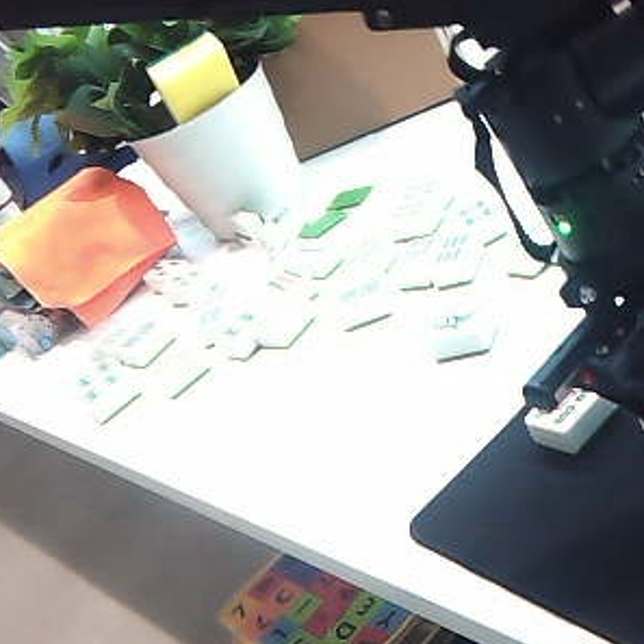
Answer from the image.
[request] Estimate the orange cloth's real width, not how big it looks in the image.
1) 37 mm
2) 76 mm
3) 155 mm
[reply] 3)
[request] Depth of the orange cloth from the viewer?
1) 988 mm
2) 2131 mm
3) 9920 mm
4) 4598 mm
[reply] 1)
